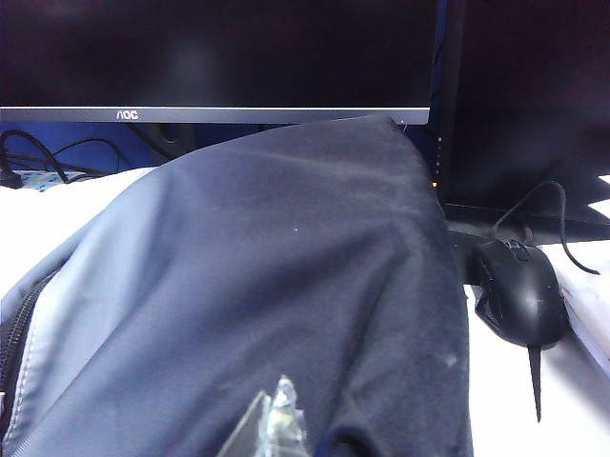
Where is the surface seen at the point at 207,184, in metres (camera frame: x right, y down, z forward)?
(-0.053, -0.022, 0.222)

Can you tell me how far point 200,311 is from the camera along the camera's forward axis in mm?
166

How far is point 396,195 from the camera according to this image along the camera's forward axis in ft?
0.646

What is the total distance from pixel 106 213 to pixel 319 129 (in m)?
0.145

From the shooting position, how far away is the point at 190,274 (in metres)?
0.176

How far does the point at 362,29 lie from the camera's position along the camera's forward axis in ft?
1.327

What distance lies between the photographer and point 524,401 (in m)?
0.304

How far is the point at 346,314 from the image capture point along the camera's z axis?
152mm

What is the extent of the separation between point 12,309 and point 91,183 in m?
0.224

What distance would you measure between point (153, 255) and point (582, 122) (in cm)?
41.5

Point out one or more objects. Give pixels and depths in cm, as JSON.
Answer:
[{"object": "black mouse", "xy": [519, 290], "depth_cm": 35.0}]

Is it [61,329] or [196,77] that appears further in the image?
[196,77]

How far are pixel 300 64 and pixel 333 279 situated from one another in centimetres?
31.9

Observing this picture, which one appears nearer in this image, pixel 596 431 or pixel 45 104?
pixel 596 431

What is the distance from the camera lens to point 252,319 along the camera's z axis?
16.1 cm

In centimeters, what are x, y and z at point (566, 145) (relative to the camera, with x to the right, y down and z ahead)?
(25.5, -8.2, 43.4)

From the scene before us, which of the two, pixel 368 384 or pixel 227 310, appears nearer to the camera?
pixel 368 384

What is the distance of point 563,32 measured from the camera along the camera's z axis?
38.3cm
